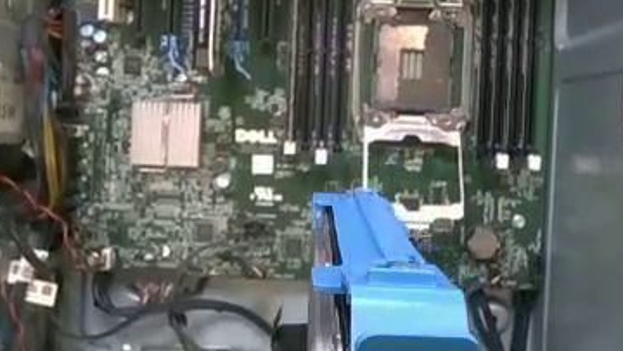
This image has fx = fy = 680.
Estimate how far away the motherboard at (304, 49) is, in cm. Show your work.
Physical span ≈ 31.4 cm
Opposite edges: (62, 44), (549, 56)
Span in pixels = sqrt((549 - 62)^2 + (56 - 44)^2) = 487 px
Distance = focal length * physical span / span in pixels = 680 * 31.4 / 487 = 43.8 cm
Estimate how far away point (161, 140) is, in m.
0.437
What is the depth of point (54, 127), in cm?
37.6
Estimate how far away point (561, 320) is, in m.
0.414
